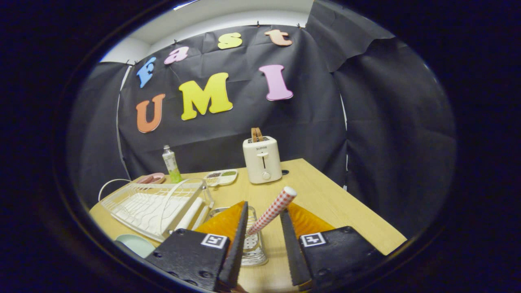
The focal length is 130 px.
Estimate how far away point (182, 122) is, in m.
0.73
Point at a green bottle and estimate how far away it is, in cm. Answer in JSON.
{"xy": [169, 156], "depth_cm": 50.4}
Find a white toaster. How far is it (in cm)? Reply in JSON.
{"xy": [261, 151], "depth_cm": 44.9}
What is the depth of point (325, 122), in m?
0.78
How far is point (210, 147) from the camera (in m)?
0.76
